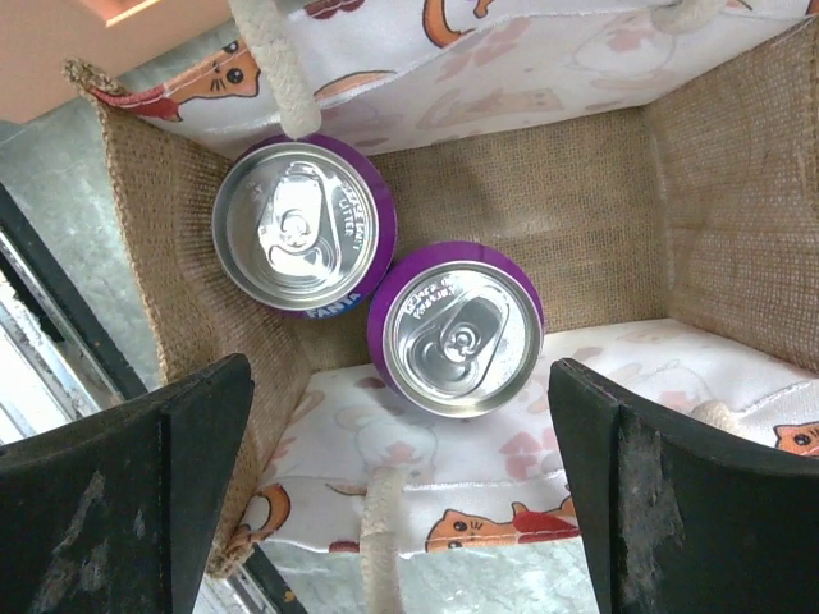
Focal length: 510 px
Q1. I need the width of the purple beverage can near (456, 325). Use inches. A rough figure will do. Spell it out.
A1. two inches

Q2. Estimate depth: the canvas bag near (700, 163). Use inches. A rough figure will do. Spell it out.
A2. nine inches

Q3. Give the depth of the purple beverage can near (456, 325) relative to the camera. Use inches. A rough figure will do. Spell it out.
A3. seven inches

